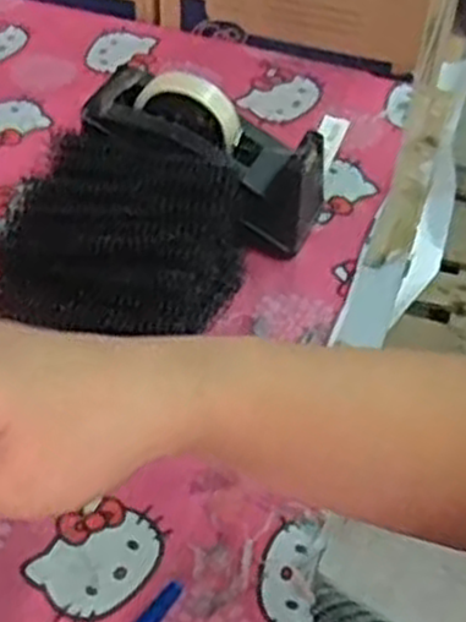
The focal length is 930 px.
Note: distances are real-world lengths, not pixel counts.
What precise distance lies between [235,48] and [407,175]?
9.51 inches

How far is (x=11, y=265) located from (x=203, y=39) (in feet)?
1.33

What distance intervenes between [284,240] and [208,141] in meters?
0.10

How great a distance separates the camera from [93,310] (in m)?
0.67

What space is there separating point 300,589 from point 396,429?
0.818 ft

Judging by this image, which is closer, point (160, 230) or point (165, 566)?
point (165, 566)

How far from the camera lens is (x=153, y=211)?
0.69 m

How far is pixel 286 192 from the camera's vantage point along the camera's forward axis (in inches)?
28.93

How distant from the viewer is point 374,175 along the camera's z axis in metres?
0.84

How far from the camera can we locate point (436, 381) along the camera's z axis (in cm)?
39.1

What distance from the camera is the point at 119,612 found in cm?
58.3

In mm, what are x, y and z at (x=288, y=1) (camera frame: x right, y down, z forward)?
(54, -307, 911)

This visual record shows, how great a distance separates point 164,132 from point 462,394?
419 millimetres

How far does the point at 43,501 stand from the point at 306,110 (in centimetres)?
65.9

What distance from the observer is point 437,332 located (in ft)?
4.94

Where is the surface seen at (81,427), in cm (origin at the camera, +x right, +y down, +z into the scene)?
(-5.1, 3.9, 31.4)

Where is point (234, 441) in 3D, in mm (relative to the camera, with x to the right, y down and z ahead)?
(0, 50, 357)

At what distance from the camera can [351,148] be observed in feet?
2.85

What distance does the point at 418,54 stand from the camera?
91.8 cm
